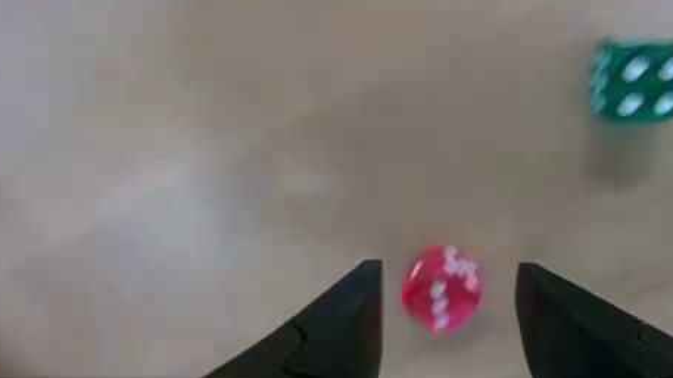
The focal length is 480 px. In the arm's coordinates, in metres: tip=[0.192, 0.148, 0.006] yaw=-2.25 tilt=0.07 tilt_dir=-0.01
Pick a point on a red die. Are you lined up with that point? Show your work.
Red die: pixel (441, 289)
Spot straight below the gripper: (449, 291)
Gap right in the picture ≈ -0.002 m
Gap up in the picture ≈ 0.004 m
Picture right, in the arm's axes = (cos(yaw), sin(yaw)) = (cos(-2.25), sin(-2.25)) = (-0.628, -0.778)
Picture up, in the arm's axes = (-sin(yaw), cos(yaw)) = (0.778, -0.628)
Move = gap right · picture right + gap up · picture up = -0.002 · (-0.628, -0.778) + 0.004 · (0.778, -0.628) = (0.004, -0.001) m
Goal = tip + move = (0.192, 0.148) + (0.004, -0.001) = (0.196, 0.147) m
Length of the move = √(0.004² + (-0.001)²) = 0.004 m
Lined up (within 0.02 m)? 0.004 < 0.02, so yes
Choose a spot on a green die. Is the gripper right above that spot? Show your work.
Green die: pixel (639, 80)
Spot straight below the gripper: (449, 291)
Gap right in the picture ≈ 0.031 m
Gap up in the picture ≈ 0.047 m
Picture right, in the arm's axes = (cos(yaw), sin(yaw)) = (cos(-2.25), sin(-2.25)) = (-0.628, -0.778)
Picture up, in the arm's axes = (-sin(yaw), cos(yaw)) = (0.778, -0.628)
Move = gap right · picture right + gap up · picture up = 0.031 · (-0.628, -0.778) + 0.047 · (0.778, -0.628) = (0.017, -0.054) m
Goal = tip + move = (0.192, 0.148) + (0.017, -0.054) = (0.209, 0.094) m
Length of the move = √(0.017² + (-0.054)²) = 0.057 m
Lined up (within 0.02 m)? 0.057 ≥ 0.02, so no
